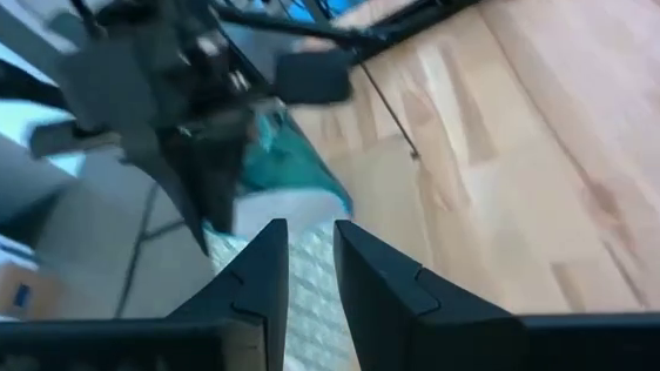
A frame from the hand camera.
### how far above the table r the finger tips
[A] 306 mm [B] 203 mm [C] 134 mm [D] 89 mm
[A] 306 mm

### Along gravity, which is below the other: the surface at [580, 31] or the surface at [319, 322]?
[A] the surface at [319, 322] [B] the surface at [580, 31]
[B] the surface at [580, 31]

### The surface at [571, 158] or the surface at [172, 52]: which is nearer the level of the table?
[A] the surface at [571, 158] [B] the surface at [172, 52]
[A] the surface at [571, 158]

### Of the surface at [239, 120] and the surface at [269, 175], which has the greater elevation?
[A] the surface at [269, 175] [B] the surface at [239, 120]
[B] the surface at [239, 120]

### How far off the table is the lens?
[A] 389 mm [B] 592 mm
[A] 389 mm

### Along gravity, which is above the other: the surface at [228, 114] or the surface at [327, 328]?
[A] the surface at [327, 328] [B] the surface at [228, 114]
[B] the surface at [228, 114]

